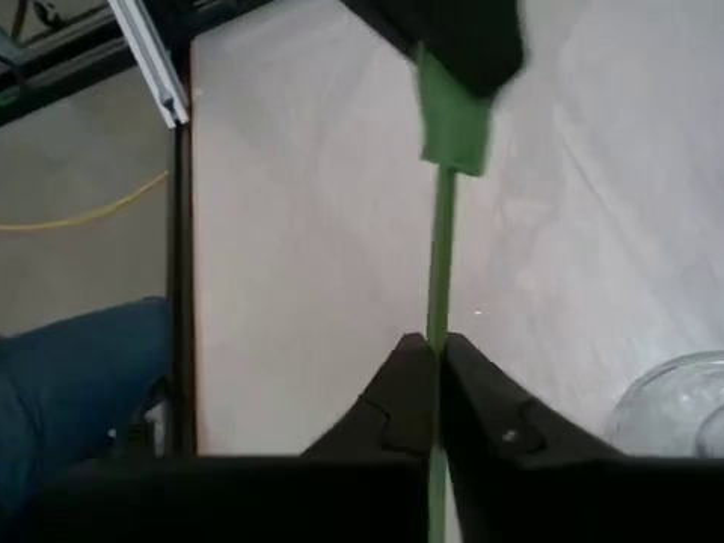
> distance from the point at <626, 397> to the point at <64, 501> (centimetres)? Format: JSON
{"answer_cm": 22.7}
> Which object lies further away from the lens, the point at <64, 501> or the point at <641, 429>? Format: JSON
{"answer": "point at <641, 429>"}
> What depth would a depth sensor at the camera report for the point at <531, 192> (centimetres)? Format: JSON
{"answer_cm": 27.3}
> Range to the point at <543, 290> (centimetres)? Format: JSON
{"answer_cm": 24.5}
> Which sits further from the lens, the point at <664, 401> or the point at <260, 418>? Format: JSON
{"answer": "point at <260, 418>"}
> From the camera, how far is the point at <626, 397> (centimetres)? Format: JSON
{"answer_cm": 21.1}
